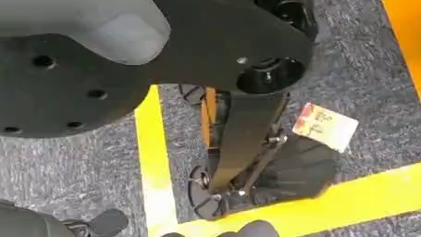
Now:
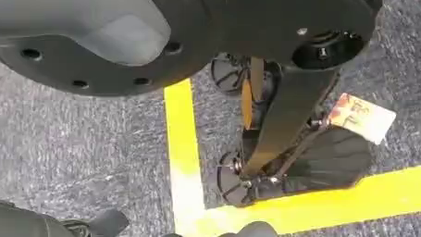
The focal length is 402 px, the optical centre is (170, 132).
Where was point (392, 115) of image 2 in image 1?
[355, 123]
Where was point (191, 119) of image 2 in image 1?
[161, 134]
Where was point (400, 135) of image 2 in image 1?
[362, 143]
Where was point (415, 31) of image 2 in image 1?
[373, 39]
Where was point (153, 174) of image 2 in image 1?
[125, 190]
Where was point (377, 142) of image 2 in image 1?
[342, 150]
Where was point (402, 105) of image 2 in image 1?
[363, 112]
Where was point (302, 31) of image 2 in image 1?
[241, 60]
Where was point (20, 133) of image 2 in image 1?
out of view
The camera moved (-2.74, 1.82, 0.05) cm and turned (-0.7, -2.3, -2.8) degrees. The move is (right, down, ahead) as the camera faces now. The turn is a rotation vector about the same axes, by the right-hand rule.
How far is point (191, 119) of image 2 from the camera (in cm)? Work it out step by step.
Same point in image 1: (161, 134)
Lens distortion: small
With the camera's turn undone = (161, 134) rotated by (0.7, 2.3, 2.8) degrees = (177, 129)
Shift in x = 177 - 191 = -14 px
Pixels from centre = 177 - 170 = 7 px
Depth = (focal length · move right - pixels from centre · move ahead) / shift = (402 · (-2.74) - 7 · 0.05) / (-14) = (-1101.48 - 0.35) / (-14) = -1101.83 / (-14) = 78.7 cm
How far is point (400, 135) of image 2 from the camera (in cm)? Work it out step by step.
Same point in image 1: (362, 143)
Lens distortion: small
With the camera's turn undone = (362, 143) rotated by (0.7, 2.3, 2.8) degrees = (381, 148)
Shift in x = 381 - 400 = -19 px
Pixels from centre = 381 - 170 = 211 px
Depth = (focal length · move right - pixels from centre · move ahead) / shift = (402 · (-2.74) - 211 · 0.05) / (-19) = (-1101.48 - 10.55) / (-19) = -1112.03 / (-19) = 58.5 cm
